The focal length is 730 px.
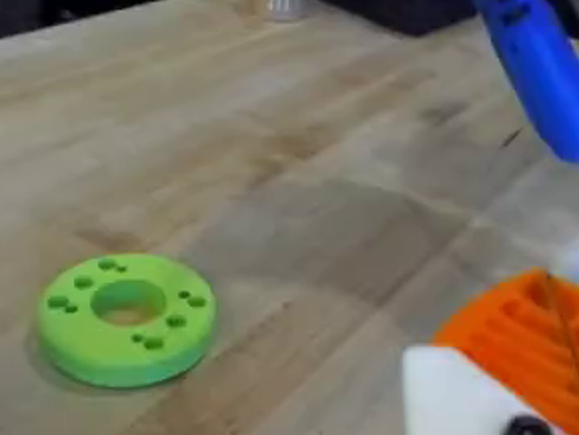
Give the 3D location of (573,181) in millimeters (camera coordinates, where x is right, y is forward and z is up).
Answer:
(239, 596, 31)

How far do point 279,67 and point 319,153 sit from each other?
17.0cm

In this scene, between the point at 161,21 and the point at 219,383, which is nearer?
the point at 219,383

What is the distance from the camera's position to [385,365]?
0.39 m

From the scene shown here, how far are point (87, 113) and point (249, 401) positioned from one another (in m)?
0.33

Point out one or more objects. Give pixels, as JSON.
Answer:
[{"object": "screwdriver", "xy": [535, 47]}]

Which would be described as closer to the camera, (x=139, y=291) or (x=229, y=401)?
(x=229, y=401)

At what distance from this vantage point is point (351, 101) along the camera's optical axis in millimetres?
679

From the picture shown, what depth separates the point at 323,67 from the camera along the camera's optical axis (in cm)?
73.9

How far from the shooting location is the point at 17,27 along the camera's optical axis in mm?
2922

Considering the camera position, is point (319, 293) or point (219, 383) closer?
point (219, 383)

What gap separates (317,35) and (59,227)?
1.408 ft

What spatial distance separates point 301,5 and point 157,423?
1.955ft

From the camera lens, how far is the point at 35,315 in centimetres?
40.4

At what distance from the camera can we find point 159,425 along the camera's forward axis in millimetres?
347

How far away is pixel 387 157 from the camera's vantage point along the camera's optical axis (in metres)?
0.60

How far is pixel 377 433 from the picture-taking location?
35.3cm

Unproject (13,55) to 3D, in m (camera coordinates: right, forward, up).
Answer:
(-0.238, 0.675, 0.140)
